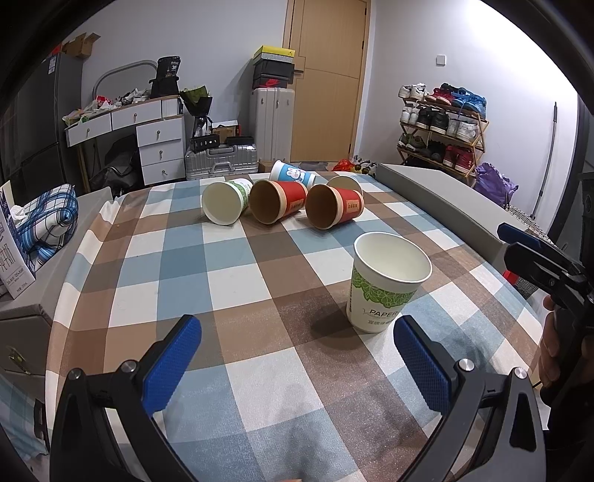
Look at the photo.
Operator: wondering how long the red cup at <343, 208> is
(Unit: mm)
Robot: 93 mm end to end.
Operator: which one is more distant the red cup at <343, 208> or the white-green cup at <390, 266>
Robot: The red cup, by depth.
Operator: Quick check: width of the red cup at <343, 208>? (Unit: mm)
Robot: My estimate is 61 mm.
Operator: dist the plaid cloth at <283, 392> to the shoe rack at <477, 148>? (Unit: mm)
Robot: Straight line: 1565 mm.
